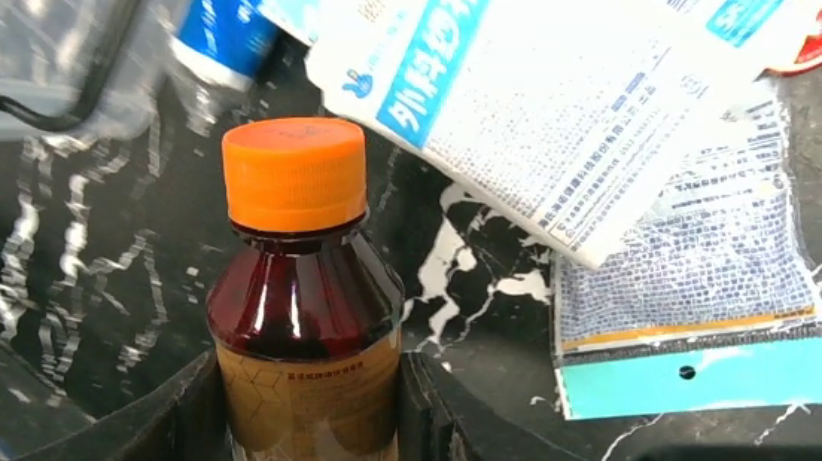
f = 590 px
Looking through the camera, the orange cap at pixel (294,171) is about ten centimetres away.
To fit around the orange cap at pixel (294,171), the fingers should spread three centimetres.
